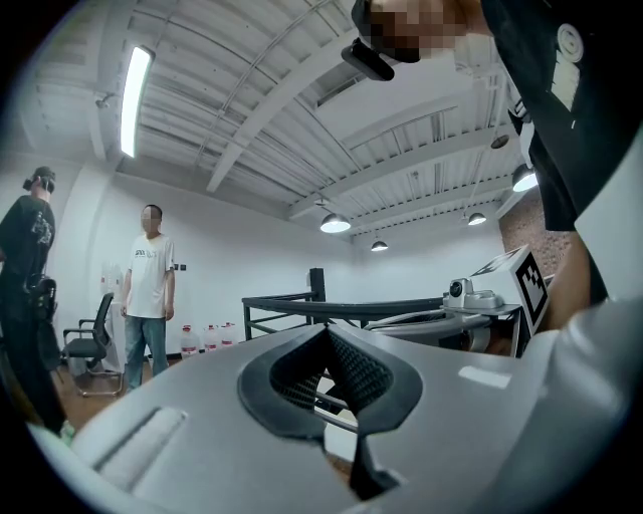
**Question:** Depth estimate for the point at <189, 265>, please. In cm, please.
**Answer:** about 176 cm

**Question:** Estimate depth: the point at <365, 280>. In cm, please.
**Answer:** about 555 cm

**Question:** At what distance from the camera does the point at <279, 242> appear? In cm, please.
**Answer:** about 311 cm

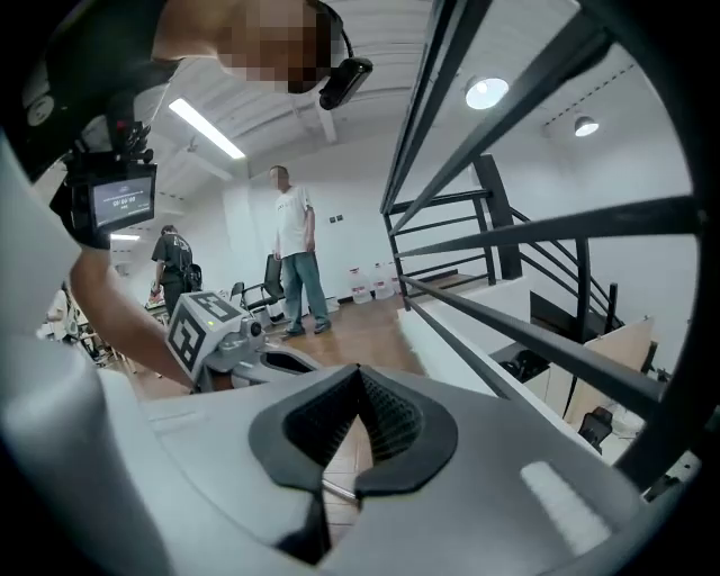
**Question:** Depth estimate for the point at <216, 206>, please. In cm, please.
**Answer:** about 227 cm

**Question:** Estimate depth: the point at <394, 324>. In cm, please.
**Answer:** about 137 cm

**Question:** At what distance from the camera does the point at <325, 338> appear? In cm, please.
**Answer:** about 142 cm

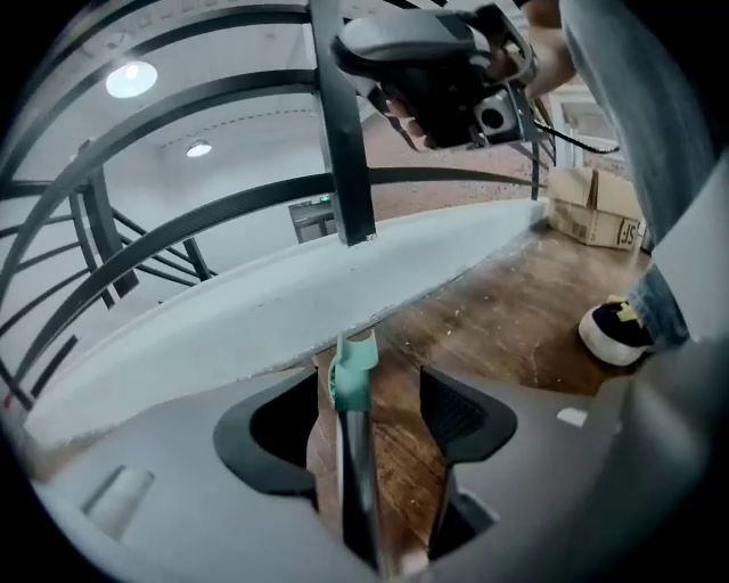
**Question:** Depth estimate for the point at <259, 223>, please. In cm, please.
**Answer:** about 411 cm

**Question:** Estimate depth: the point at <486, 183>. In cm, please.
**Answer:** about 211 cm

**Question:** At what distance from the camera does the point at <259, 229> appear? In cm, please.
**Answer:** about 417 cm

